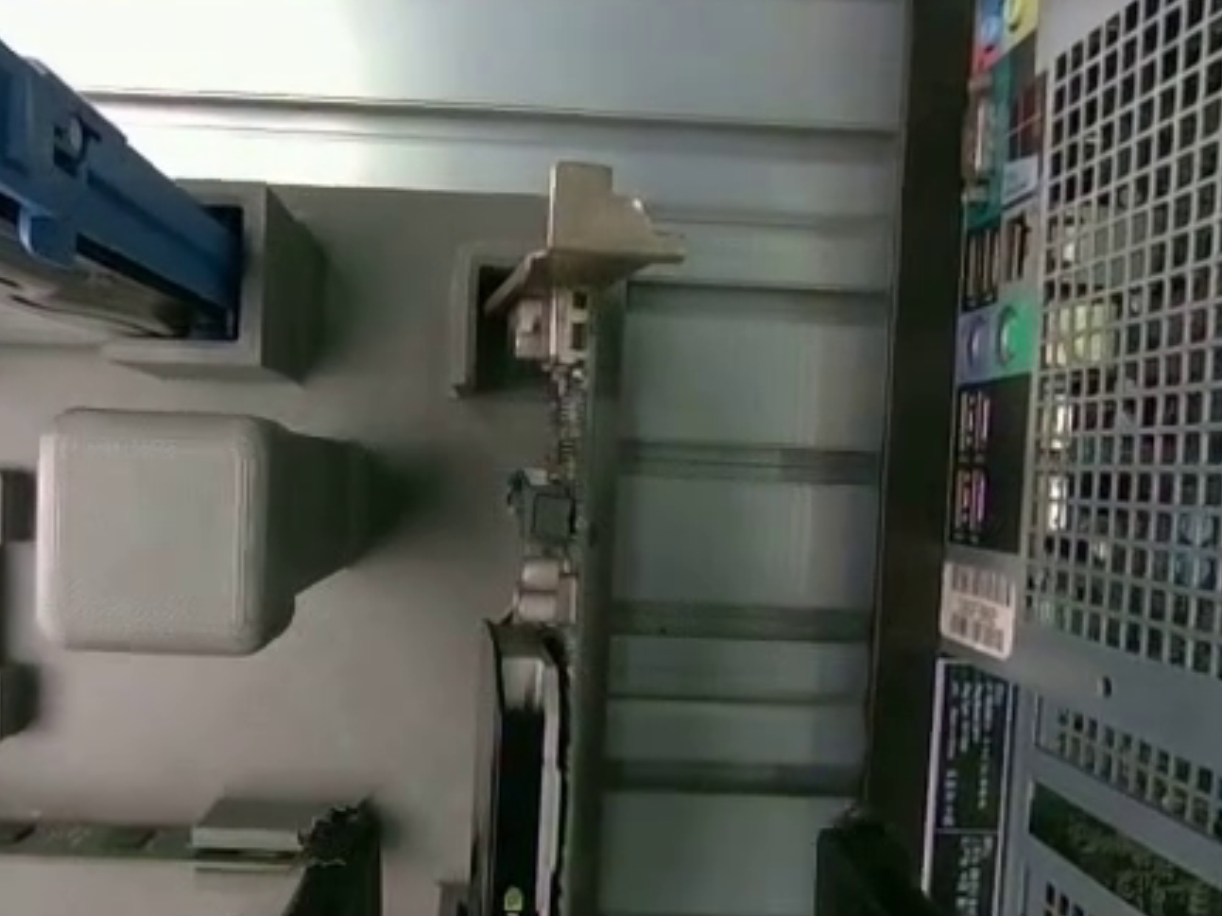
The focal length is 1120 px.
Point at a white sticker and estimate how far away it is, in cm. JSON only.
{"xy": [976, 596], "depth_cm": 24.6}
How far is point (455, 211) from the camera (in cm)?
27.1
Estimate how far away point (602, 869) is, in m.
0.284
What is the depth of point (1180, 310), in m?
0.174
